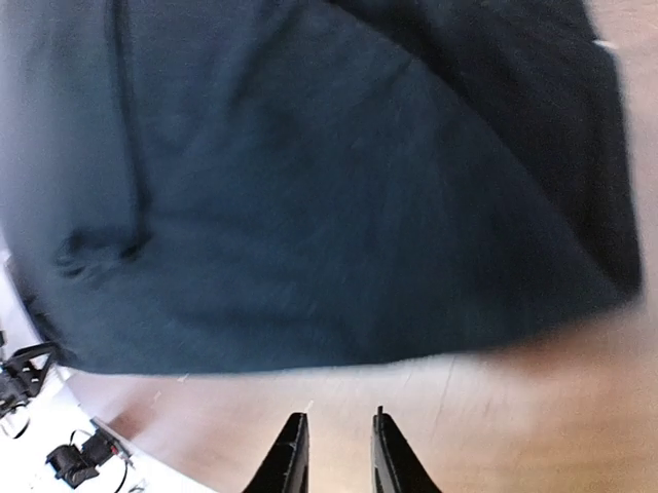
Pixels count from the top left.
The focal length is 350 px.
**Question:** Which one is closer to the lens, the spot at (349, 482) or the spot at (564, 140), in this image?
a: the spot at (564, 140)
b: the spot at (349, 482)
**Answer:** a

**Question:** At what distance from the camera does the spot at (488, 127) appear?
a: 170 mm
b: 35 mm
c: 373 mm
d: 77 mm
**Answer:** d

**Question:** Does the spot at (253, 74) lie beyond 160 mm of the camera?
a: Yes
b: No
**Answer:** b

**Question:** Depth of the spot at (264, 46) from the viewer?
a: 58 mm
b: 93 mm
c: 149 mm
**Answer:** b

**Question:** please estimate depth for the spot at (583, 282)
a: 227 mm
b: 132 mm
c: 44 mm
d: 76 mm
**Answer:** d

**Question:** Estimate the camera's range to the spot at (124, 234).
a: 170 mm
b: 286 mm
**Answer:** a

**Question:** Can you measure the spot at (253, 74) to the spot at (488, 127)?
a: 122 mm
b: 359 mm
c: 71 mm
d: 209 mm
**Answer:** c

